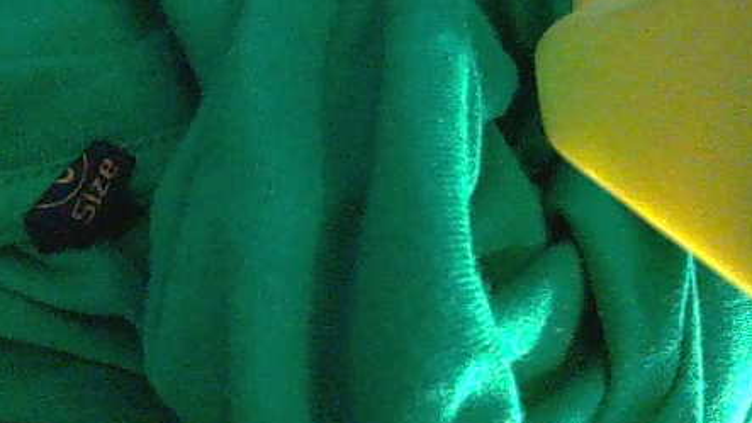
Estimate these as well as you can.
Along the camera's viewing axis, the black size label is 9.7 cm out.
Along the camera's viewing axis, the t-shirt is 6.7 cm out.
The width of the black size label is 1.3 cm.
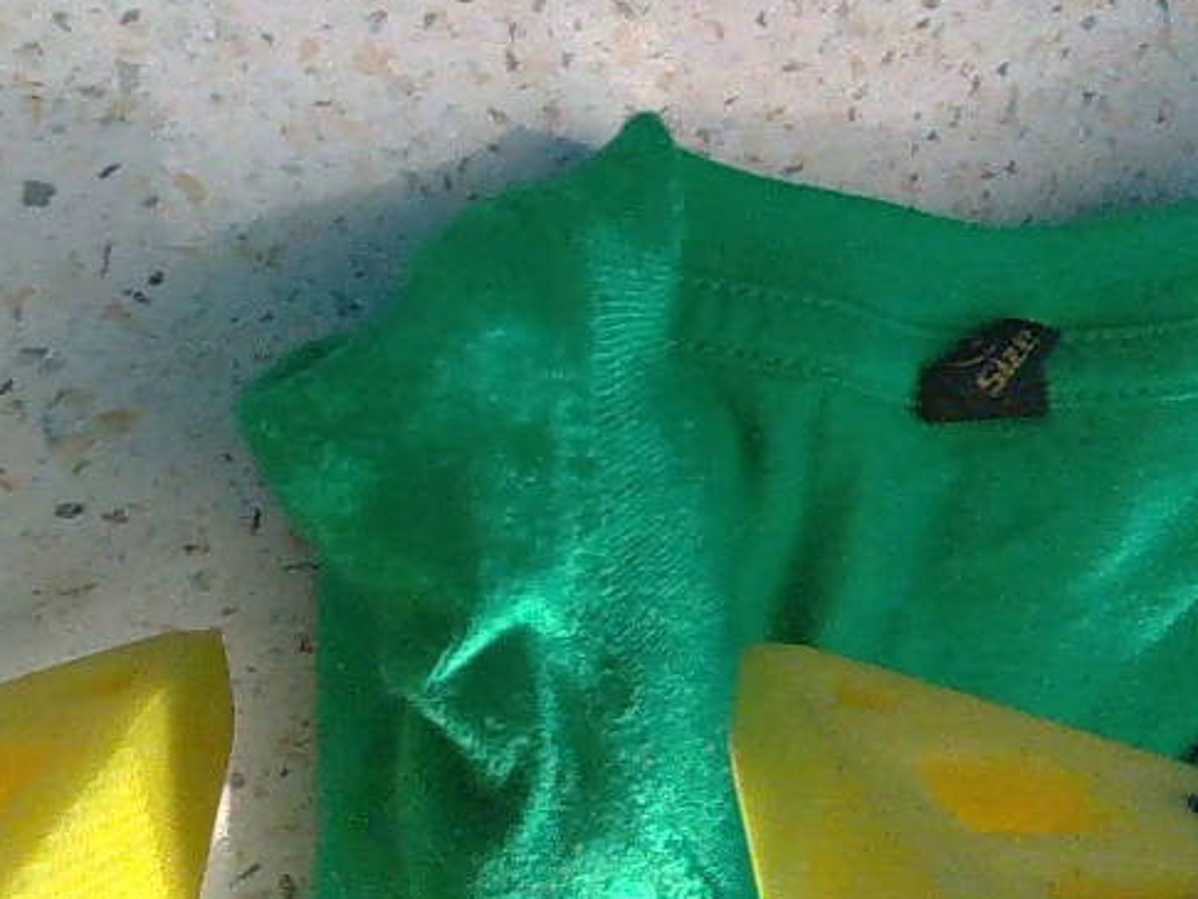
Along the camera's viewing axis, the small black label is 12.8 cm out.
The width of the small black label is 1.7 cm.
